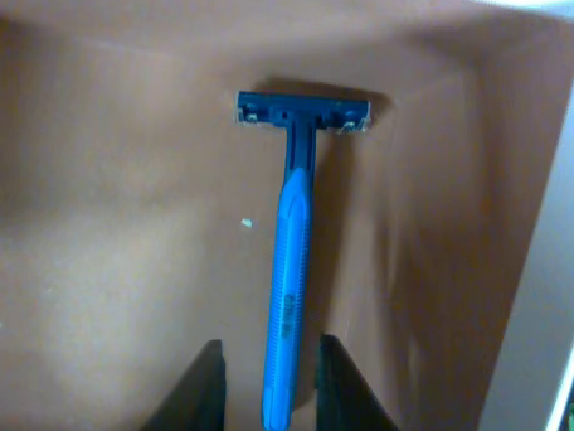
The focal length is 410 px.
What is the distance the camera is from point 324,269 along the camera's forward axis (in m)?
0.144

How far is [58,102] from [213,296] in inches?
3.33

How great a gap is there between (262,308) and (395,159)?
0.224 feet

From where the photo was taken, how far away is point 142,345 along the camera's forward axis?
144mm

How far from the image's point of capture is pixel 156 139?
0.135 meters

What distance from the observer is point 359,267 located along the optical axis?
14.5 centimetres

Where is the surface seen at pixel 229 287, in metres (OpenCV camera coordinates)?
(-0.020, 0.025, 0.143)

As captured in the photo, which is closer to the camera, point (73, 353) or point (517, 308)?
point (517, 308)

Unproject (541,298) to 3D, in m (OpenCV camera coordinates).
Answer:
(0.037, 0.012, 0.062)

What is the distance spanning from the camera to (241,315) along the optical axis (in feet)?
0.475

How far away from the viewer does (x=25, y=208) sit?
134 millimetres

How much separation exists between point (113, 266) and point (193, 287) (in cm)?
2.9

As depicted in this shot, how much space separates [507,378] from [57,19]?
143 mm

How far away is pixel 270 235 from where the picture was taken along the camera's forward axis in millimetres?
142

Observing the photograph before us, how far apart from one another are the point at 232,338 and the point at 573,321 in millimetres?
109

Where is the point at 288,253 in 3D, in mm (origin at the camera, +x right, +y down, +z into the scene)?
(0, 12, 124)

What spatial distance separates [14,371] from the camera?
0.141m

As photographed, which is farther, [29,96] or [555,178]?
[29,96]

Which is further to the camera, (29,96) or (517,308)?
(29,96)

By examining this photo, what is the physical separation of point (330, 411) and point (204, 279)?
0.080 metres

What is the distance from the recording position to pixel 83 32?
0.407 feet
